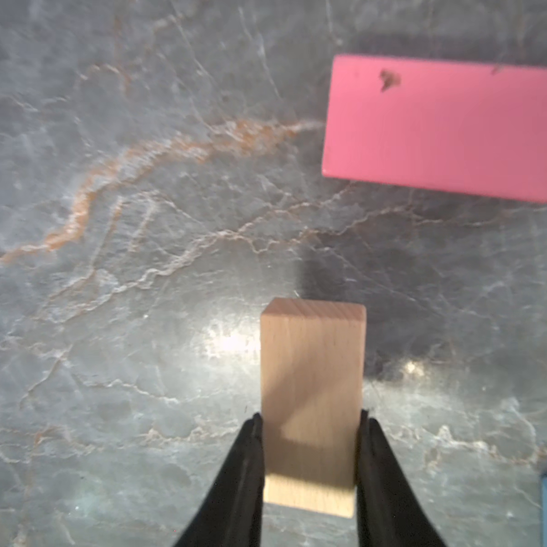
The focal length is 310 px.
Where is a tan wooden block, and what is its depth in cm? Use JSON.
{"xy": [311, 331], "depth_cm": 8.2}
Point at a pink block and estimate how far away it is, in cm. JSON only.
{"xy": [469, 128], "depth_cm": 7.8}
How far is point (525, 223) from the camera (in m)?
0.09
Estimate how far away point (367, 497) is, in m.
0.08
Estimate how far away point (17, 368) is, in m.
0.15
